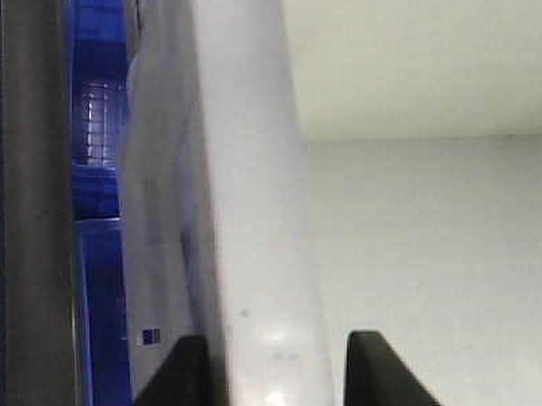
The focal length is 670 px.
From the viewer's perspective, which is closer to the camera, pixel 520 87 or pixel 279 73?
pixel 279 73

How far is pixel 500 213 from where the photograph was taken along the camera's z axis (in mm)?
344

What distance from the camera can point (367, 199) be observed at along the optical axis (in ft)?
1.106

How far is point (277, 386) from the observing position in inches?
3.70

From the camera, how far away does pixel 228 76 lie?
0.105 m

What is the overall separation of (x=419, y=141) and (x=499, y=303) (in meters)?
0.092

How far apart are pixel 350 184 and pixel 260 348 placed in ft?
0.807

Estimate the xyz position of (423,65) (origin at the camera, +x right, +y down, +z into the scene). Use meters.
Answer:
(0.063, -0.057, 0.274)

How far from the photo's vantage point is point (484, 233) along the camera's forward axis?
1.110 ft

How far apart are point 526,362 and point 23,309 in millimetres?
248

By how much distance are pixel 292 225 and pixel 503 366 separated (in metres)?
0.257

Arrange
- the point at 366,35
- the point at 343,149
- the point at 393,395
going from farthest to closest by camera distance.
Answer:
the point at 343,149, the point at 366,35, the point at 393,395

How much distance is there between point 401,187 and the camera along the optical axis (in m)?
0.339

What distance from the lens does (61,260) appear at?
0.336 meters

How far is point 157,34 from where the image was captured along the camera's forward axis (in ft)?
0.535

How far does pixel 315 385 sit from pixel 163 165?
85mm

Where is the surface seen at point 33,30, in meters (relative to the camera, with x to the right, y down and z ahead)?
(-0.132, -0.096, 0.377)

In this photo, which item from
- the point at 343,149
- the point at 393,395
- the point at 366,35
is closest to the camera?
the point at 393,395

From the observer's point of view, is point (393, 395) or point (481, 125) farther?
point (481, 125)

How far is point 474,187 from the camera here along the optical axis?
345 mm

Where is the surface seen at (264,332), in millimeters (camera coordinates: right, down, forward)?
(-1, 19, 96)

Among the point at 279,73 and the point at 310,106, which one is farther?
the point at 310,106

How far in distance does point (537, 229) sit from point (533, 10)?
0.140 meters
